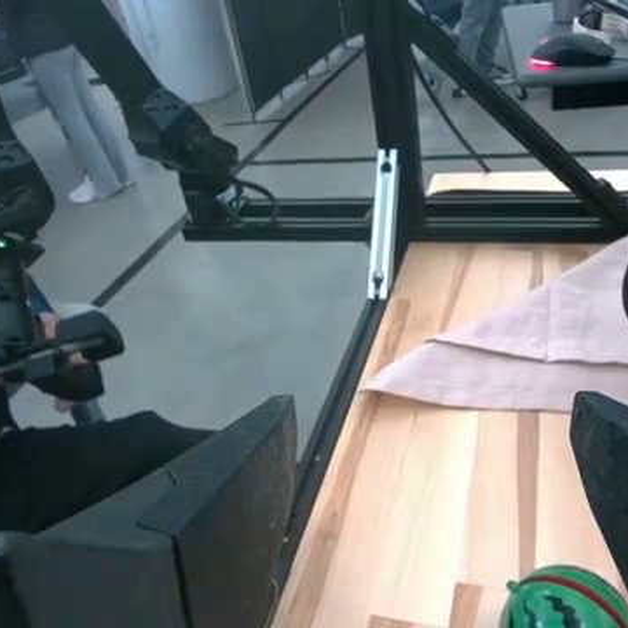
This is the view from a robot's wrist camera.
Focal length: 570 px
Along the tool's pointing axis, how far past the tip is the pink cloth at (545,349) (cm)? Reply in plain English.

32.0cm from the fingertips.

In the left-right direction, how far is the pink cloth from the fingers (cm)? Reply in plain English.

12.0cm right or so.

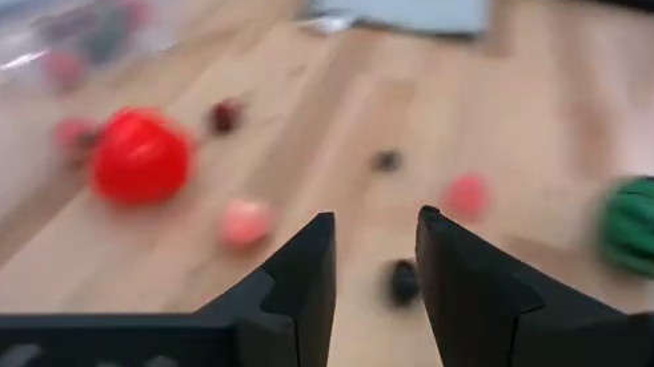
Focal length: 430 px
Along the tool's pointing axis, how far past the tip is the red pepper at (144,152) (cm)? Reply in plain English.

13.4cm from the fingertips.

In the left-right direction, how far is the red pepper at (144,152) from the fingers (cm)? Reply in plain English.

11.8cm left or so.

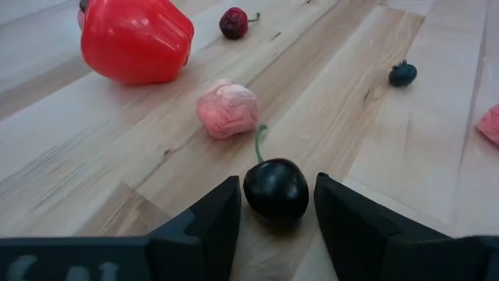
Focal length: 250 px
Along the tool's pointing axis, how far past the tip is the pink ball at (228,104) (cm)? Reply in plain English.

2.2cm from the fingertips.

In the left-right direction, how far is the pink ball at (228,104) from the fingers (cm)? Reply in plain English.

2.2cm left or so.

